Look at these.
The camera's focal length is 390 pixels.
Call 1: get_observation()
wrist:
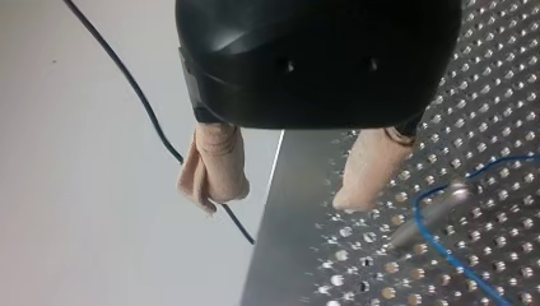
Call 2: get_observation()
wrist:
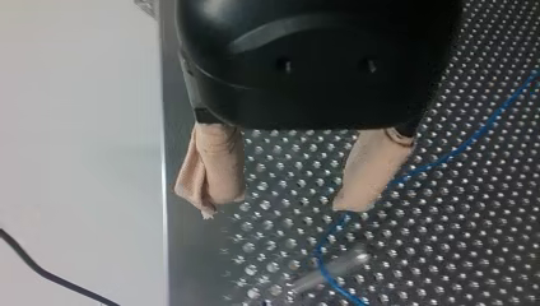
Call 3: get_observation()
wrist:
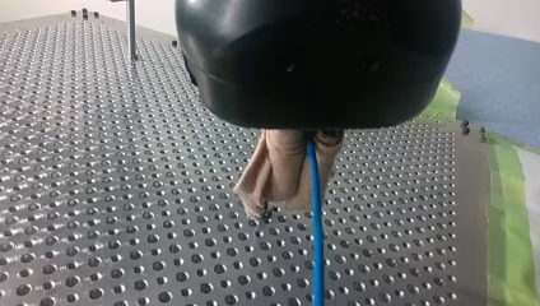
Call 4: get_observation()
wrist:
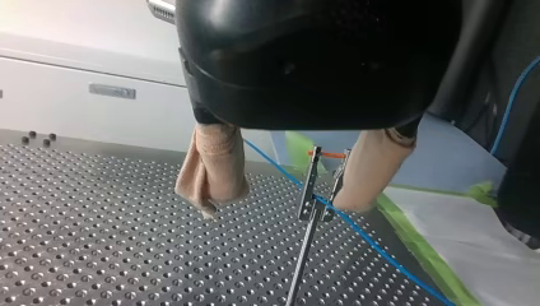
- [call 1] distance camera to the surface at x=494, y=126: 13.6in.
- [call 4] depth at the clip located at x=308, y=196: 12.2in.
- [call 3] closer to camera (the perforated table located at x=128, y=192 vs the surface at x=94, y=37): The perforated table located at x=128, y=192.
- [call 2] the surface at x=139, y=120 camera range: 15.6in.
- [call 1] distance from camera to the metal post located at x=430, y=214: 8.4in.
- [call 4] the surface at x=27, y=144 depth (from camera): 22.8in.
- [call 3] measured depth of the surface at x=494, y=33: 39.1in.
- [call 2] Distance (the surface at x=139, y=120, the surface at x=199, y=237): 5.5in.
